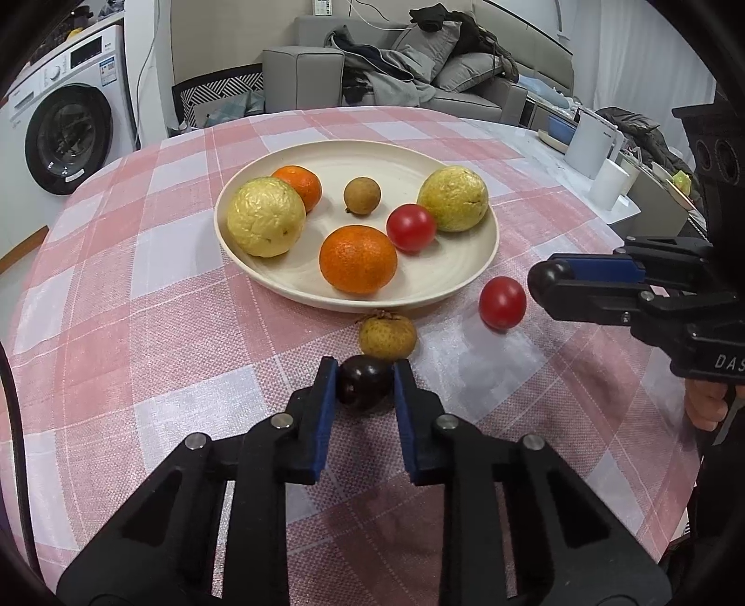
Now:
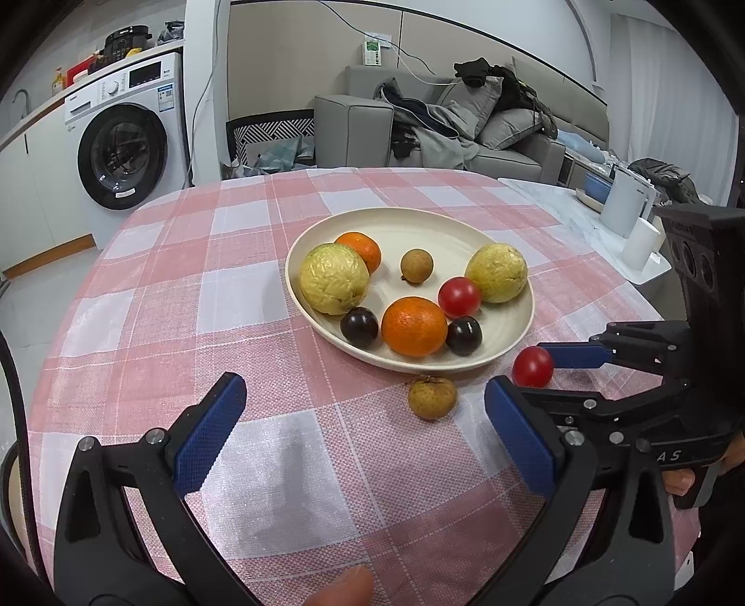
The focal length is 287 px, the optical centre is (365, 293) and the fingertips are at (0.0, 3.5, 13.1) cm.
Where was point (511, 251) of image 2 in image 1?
[468, 173]
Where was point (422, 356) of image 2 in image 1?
[370, 292]
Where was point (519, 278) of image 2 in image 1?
[479, 202]
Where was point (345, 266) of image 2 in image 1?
[272, 200]
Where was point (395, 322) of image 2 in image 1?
[332, 254]
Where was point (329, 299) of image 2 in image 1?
[256, 239]
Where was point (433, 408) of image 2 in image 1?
[390, 349]
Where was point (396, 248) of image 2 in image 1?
[340, 180]
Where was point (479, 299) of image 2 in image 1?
[434, 227]
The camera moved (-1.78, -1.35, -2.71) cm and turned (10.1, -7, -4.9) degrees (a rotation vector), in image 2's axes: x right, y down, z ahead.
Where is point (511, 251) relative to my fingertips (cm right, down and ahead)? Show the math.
In image 1: (468, 173)
Lens distortion: too large to triangulate
Estimated depth ≈ 23.5 cm
Right of the camera ≈ 13.3 cm
Down from the camera ≈ -3.8 cm
From the fingertips = (right, down, depth) - fingertips = (13.3, -3.8, 23.5) - (0.0, 3.5, 13.1) = (13.3, -7.3, 10.4) cm
Would closing now pinch that exact spot? no
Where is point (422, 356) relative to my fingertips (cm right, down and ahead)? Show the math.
In image 1: (370, 292)
Lens distortion: too large to triangulate
Estimated depth ≈ 19.8 cm
Right of the camera ≈ 4.1 cm
Down from the camera ≈ 4.5 cm
From the fingertips = (right, down, depth) - fingertips = (4.1, 4.5, 19.8) - (0.0, 3.5, 13.1) = (4.1, 1.0, 6.7) cm
Would closing now pinch that exact spot? no
